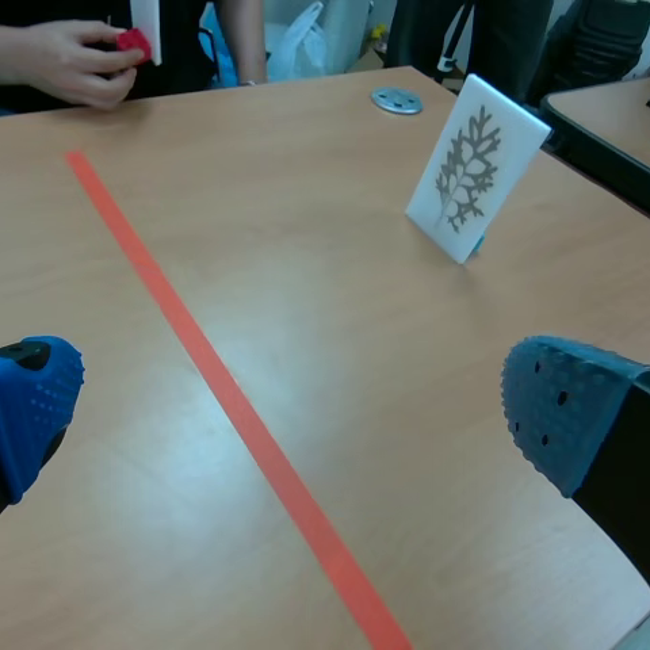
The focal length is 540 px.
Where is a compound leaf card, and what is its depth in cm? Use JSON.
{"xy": [471, 171], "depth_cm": 47.8}
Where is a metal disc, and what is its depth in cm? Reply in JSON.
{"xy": [397, 99], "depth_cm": 72.8}
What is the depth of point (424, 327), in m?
0.452
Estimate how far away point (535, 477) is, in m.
0.370
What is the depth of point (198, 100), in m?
0.655
